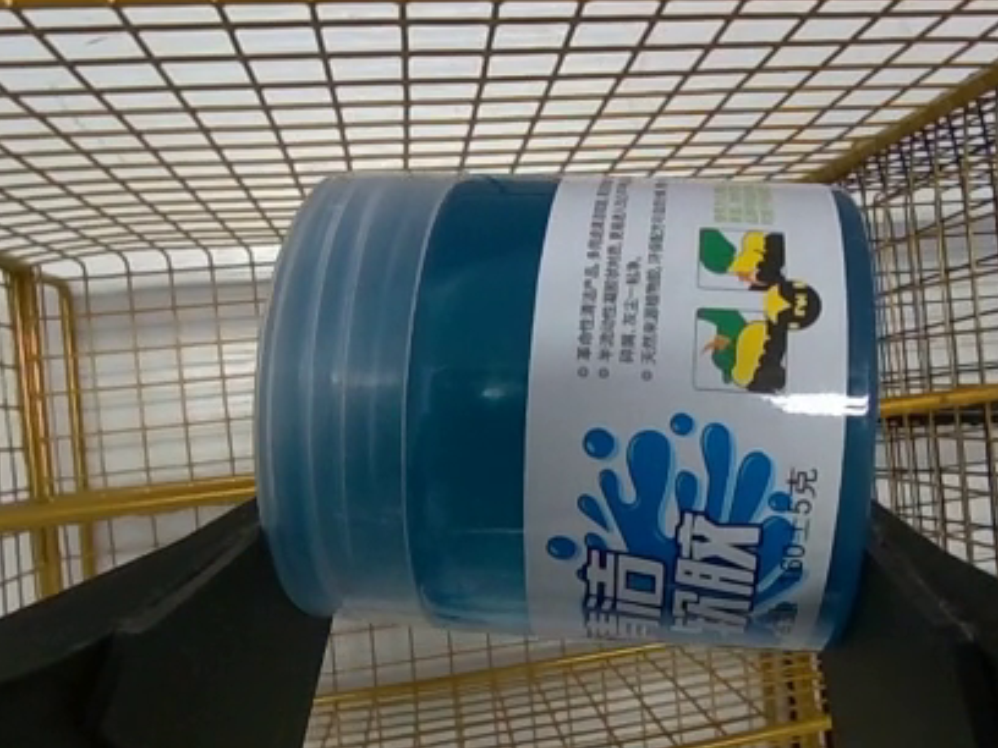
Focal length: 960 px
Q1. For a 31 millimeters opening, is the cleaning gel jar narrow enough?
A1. No.

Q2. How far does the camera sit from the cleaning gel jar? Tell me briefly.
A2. I'd say 105 millimeters.

